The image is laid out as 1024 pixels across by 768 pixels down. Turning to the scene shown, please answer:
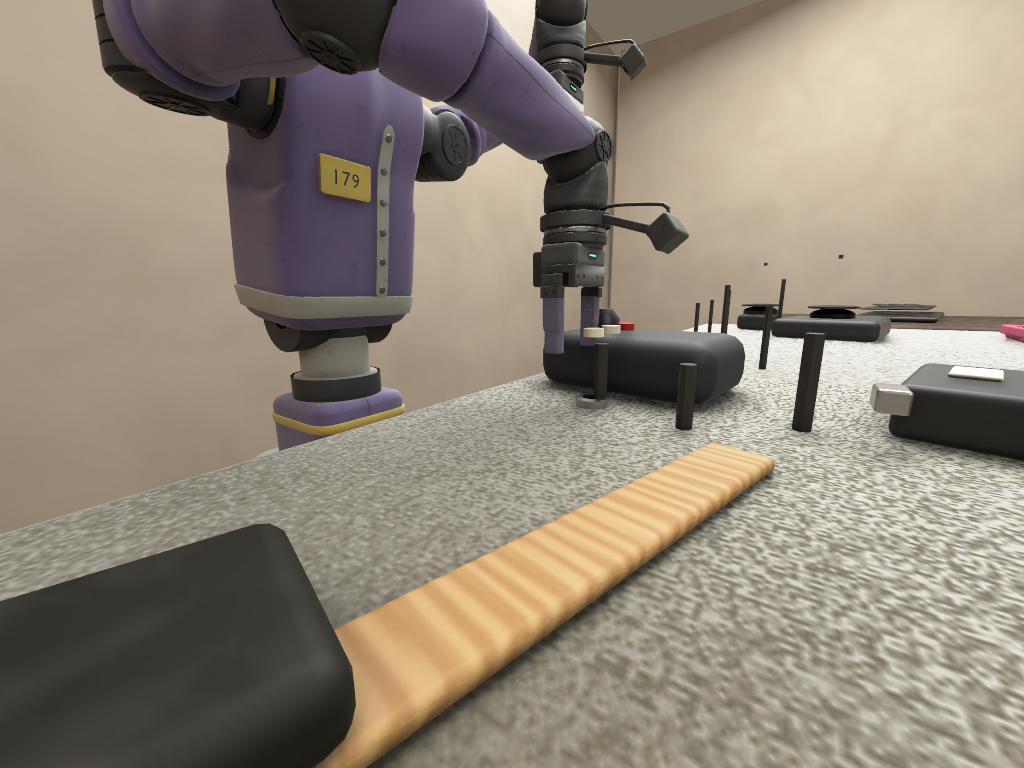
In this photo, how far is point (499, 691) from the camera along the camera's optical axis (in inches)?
4.85

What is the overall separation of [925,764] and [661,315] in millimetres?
3348

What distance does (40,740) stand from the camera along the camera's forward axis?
0.076 meters

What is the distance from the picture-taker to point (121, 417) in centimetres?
105.2

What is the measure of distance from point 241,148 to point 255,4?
0.897 ft

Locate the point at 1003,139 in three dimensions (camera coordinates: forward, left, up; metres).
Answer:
(2.088, -2.500, 1.244)

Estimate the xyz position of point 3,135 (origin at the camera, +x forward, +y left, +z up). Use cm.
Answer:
(85.2, 105.6, 51.6)

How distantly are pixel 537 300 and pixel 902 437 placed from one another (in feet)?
7.690

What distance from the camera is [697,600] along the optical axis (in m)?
0.159

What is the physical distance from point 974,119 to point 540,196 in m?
2.270

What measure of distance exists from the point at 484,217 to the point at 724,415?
1.946 metres

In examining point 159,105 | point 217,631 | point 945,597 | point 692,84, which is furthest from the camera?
point 692,84

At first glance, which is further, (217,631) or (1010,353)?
(1010,353)

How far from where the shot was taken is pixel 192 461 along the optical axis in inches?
46.77

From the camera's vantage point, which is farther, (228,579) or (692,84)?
(692,84)

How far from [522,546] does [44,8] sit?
59.14 inches

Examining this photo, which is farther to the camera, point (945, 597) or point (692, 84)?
point (692, 84)

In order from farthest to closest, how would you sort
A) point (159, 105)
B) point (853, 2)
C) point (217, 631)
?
point (853, 2)
point (159, 105)
point (217, 631)

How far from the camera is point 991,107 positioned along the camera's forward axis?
6.863ft

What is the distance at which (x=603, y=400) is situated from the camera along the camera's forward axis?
1.391 ft

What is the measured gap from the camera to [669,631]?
0.474ft

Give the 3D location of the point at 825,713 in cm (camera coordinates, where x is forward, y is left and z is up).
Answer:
(11.6, -8.8, -9.3)

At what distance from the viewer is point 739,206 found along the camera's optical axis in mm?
2790
